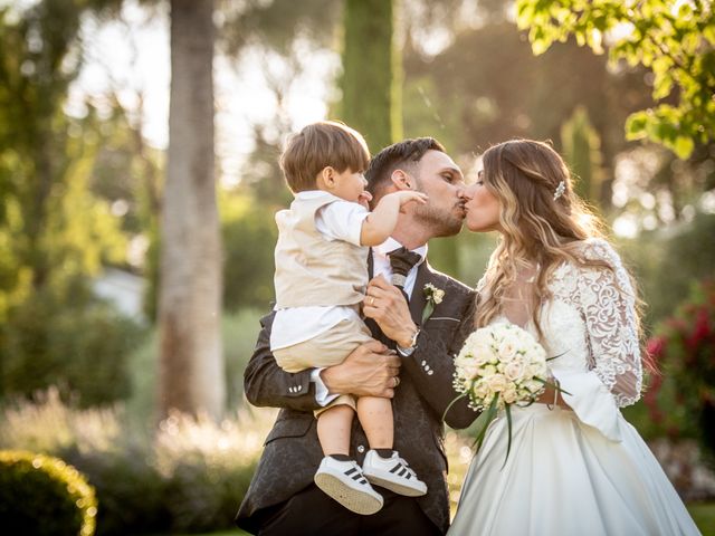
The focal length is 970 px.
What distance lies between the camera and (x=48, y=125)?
58.6 feet

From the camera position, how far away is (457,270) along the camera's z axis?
1265cm

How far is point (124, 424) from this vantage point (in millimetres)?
13141

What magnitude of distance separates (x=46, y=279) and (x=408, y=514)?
54.3ft

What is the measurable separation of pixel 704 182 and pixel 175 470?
59.8 ft

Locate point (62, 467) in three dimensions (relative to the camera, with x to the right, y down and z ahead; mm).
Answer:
(-2320, 1566, 7625)

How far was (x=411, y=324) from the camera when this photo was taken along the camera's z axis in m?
3.76

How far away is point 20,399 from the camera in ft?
50.8

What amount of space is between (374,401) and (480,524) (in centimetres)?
66

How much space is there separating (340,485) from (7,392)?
48.3ft

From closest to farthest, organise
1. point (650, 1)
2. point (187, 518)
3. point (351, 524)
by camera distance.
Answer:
point (351, 524)
point (650, 1)
point (187, 518)

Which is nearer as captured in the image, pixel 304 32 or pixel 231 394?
pixel 231 394

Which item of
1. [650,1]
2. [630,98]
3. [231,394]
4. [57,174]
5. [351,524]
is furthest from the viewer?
[630,98]

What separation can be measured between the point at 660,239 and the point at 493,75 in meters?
11.2

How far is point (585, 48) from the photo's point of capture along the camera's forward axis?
961 inches

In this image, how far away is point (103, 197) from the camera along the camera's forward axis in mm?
36594

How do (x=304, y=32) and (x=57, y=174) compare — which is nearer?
(x=57, y=174)

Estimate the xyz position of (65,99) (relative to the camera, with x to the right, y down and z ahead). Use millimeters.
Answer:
(-5542, -3190, 18422)

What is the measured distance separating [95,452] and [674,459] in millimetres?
7071

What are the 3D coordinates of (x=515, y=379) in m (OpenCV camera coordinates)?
(0.55, 0.39, 3.40)

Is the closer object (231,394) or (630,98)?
(231,394)

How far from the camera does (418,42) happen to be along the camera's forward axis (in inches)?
1200

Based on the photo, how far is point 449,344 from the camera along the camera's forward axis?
3.94m
